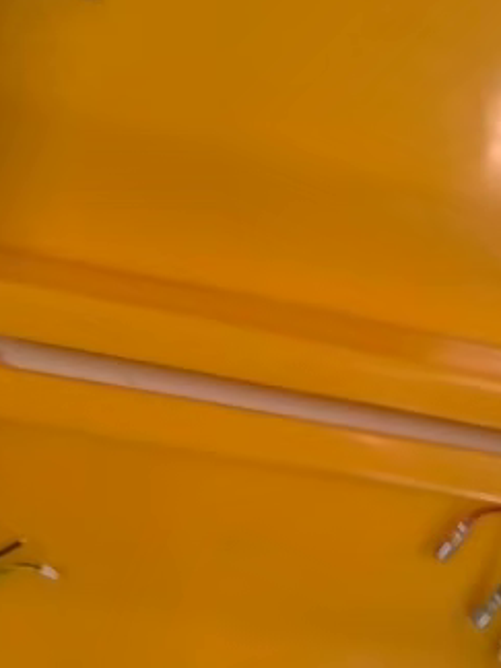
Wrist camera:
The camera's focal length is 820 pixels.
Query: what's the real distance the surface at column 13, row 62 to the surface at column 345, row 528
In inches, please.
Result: approx. 8.1 inches
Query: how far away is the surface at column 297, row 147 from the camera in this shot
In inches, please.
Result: approx. 11.5 inches
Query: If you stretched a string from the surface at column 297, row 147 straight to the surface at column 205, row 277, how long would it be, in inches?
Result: approx. 2.2 inches
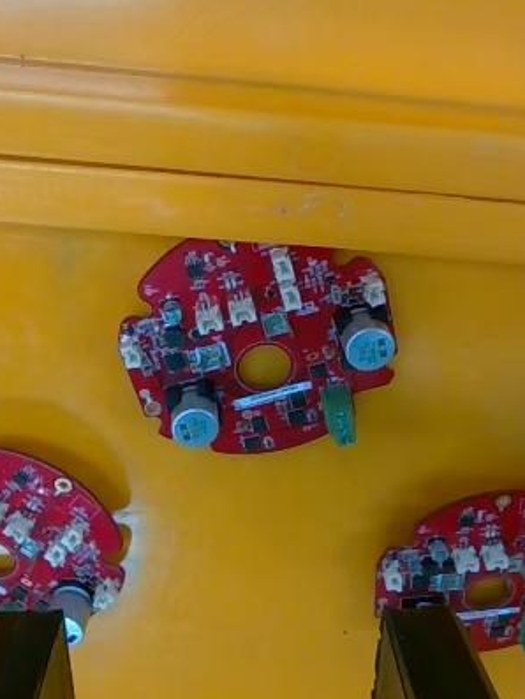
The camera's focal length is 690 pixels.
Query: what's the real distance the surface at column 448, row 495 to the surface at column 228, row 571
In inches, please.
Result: approx. 3.6 inches
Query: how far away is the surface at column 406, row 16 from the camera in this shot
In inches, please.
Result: approx. 8.2 inches
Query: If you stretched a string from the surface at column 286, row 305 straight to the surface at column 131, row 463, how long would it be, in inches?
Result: approx. 3.5 inches
